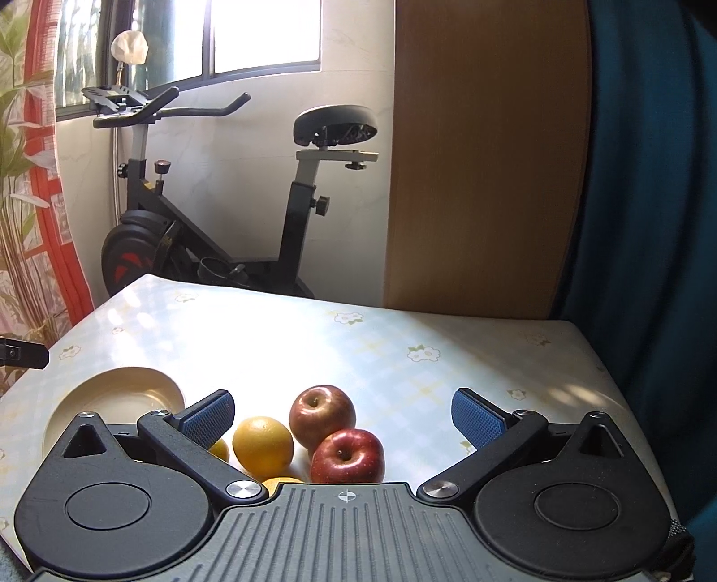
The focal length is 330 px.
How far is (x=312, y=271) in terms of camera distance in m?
1.247

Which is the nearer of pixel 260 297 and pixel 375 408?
pixel 375 408

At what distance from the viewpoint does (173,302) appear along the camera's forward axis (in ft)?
1.829

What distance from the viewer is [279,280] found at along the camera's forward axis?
3.111ft

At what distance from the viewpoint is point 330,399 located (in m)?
0.296

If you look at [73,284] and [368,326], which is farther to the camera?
[73,284]

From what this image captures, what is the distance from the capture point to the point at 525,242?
1.556 feet

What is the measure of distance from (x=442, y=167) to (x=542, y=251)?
8.52 inches

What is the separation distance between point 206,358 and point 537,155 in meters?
0.565

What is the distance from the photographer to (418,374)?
40.7cm

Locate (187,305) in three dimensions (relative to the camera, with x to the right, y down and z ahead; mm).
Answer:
(-279, -15, 550)

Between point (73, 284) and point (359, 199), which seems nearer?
point (73, 284)

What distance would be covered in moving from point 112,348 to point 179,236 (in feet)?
1.984

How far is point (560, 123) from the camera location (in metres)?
0.362

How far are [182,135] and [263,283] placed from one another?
0.719m

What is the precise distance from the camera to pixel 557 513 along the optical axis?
0.044m

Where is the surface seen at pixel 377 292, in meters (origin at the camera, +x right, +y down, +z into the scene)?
(0.120, -0.082, 1.250)

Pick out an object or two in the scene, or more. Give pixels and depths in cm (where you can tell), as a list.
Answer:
- plate (112, 394): 34.5 cm
- orange (263, 446): 26.1 cm
- wooden panel (484, 179): 43.8 cm
- blue curtain (650, 224)
